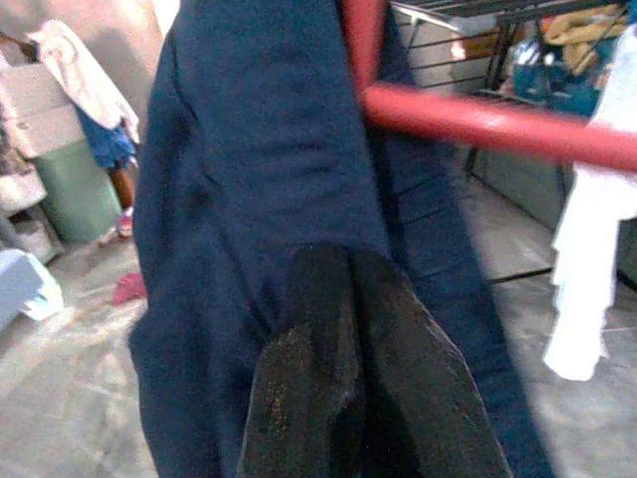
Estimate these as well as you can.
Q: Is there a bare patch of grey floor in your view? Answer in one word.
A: Yes
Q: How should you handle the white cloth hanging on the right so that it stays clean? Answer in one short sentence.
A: Grip it gently and lift it clear so it doesn't drag on the floor.
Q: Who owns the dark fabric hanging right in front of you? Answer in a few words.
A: I can't tell from a photo.
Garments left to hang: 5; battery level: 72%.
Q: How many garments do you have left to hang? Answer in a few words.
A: 5 garments.
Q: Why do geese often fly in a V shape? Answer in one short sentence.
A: Flying in a V saves energy because each bird gets lift from the one ahead.
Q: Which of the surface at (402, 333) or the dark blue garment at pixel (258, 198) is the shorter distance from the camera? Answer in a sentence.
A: In this photo, of the surface at (402, 333) and the dark blue garment at pixel (258, 198), the one closer to the camera is the surface at (402, 333).
